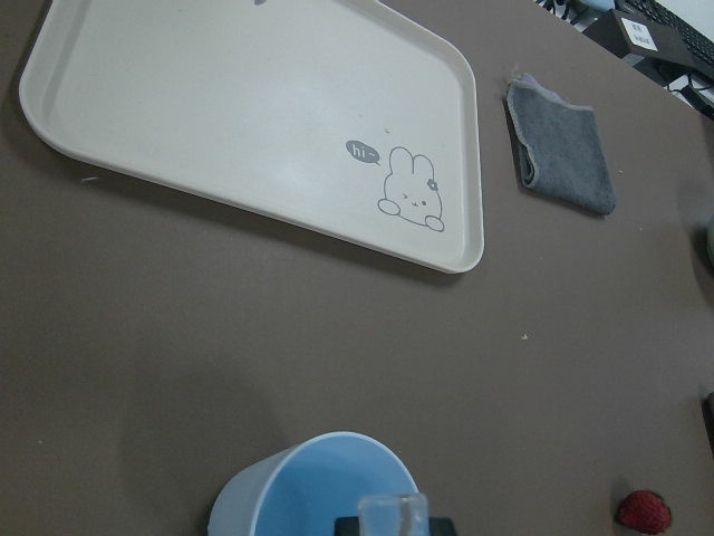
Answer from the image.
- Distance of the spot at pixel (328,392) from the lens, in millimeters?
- 300mm
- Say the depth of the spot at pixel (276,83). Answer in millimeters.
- 353mm
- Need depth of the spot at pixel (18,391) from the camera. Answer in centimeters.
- 22.3cm
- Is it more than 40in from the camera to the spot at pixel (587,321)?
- No
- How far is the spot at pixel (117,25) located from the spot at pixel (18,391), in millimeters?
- 213mm
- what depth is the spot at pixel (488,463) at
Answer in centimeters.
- 34.2cm
